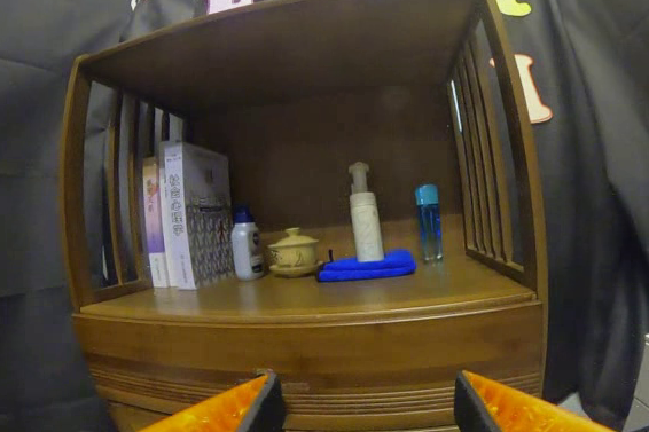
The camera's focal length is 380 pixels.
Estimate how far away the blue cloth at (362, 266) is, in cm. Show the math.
True size: about 13.2 cm
Endpoints: (319, 272), (413, 260)
Size in the image = sqrt((413 - 319)^2 + (272 - 260)^2) = 95 px
Distance from the camera = focal length * true size / size in the image = 380 * 13.2 / 95 = 52.8 cm
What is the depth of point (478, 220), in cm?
55.4
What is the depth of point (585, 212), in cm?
110.6
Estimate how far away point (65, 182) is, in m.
0.347
